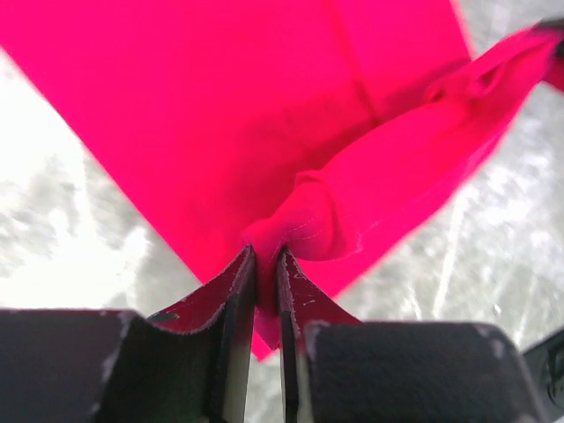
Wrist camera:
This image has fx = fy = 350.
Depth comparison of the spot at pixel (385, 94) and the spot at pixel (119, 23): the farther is the spot at pixel (385, 94).
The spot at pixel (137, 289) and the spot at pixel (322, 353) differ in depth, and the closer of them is the spot at pixel (322, 353).
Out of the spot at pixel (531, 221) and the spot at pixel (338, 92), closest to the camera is the spot at pixel (338, 92).
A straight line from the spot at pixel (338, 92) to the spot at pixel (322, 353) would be 219 mm long.
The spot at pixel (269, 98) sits 217 mm from the camera.
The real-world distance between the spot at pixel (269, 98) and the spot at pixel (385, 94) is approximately 85 mm.
